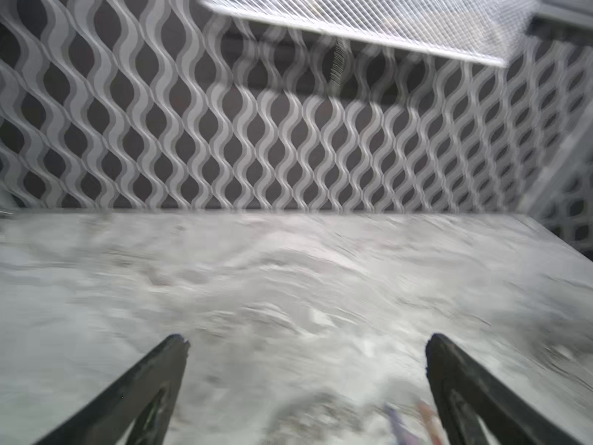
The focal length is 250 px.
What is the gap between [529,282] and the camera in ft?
1.496

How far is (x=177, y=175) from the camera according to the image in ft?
1.565

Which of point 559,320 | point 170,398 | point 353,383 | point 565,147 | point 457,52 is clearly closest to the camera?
point 170,398

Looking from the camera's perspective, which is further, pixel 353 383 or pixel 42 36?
pixel 42 36

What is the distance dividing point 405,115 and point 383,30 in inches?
7.78

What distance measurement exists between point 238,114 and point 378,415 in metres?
0.440

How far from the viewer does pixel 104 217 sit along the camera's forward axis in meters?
0.457

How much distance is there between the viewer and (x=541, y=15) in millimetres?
400

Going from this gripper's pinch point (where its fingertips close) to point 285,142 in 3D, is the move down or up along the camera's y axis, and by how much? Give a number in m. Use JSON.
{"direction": "up", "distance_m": 0.187}

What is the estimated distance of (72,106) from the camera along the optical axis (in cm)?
40.1

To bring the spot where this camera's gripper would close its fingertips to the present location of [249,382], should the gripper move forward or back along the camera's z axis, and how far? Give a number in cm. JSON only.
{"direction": "forward", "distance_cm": 18.4}

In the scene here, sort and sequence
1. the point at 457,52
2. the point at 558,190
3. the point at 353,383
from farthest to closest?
the point at 558,190 → the point at 457,52 → the point at 353,383

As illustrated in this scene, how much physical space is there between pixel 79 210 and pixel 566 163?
109.2 centimetres

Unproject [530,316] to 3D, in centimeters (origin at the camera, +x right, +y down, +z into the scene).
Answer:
(38.3, 14.3, 39.4)

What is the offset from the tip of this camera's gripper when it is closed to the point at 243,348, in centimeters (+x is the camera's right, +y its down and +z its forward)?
(-6.7, 9.5, 21.1)

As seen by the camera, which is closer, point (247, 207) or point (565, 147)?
point (247, 207)

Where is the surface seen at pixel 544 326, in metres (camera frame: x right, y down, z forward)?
(0.393, 0.154, 0.382)

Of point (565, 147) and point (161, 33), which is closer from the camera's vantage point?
point (161, 33)

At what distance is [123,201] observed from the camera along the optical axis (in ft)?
1.622

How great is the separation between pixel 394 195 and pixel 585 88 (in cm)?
46.5

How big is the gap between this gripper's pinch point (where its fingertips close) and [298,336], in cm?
24.6

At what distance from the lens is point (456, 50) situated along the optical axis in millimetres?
329

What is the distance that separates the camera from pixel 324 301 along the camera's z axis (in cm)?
37.3

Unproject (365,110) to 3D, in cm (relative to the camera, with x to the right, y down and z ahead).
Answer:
(12.8, -19.5, 44.9)

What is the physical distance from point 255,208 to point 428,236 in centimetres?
37.7

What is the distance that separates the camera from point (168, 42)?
14.29 inches

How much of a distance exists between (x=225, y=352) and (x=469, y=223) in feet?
1.990
